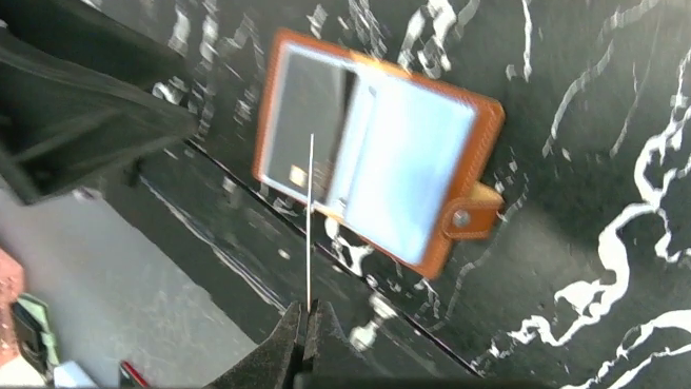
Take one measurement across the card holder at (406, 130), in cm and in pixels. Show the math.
True size ≈ 9.8 cm
Opposite edges: (351, 227), (406, 70)
Size in pixels = √((406 − 351)² + (227 − 70)²) = 166 px
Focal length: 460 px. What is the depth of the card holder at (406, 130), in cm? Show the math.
Depth = focal length × true size / size in pixels = 460 × 9.8 / 166 = 27.2 cm
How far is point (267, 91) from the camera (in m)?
0.31
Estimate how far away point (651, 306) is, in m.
0.22
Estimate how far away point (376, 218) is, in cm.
27.9
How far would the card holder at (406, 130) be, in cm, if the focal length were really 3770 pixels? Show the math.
Depth = focal length × true size / size in pixels = 3770 × 9.8 / 166 = 222.6 cm
